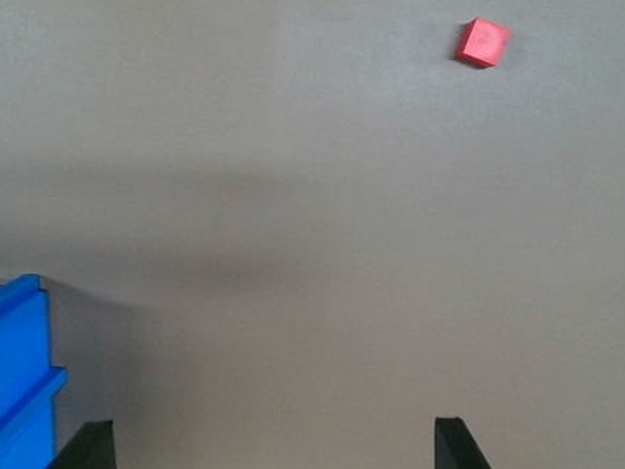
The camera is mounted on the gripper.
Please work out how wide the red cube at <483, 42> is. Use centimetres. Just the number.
4.0
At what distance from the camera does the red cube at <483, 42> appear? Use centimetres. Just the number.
52.1
